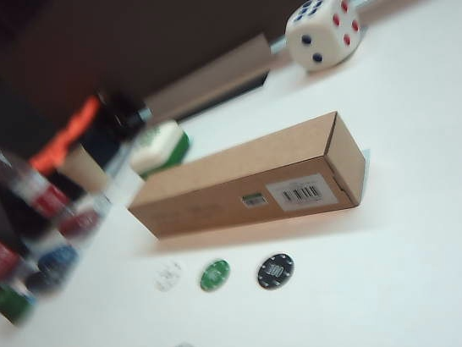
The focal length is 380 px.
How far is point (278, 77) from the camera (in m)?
0.670
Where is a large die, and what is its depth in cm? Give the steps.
Position in the image: (322, 29)
Edge pixels: (286, 35), (360, 35)
Size in pixels = 360 - 286 = 74 px
Actual size ~ 10.8 cm
Depth = focal length * actual size / size in pixels = 380 * 10.8 / 74 = 55.5 cm
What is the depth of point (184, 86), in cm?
86.8
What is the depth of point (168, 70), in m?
0.893
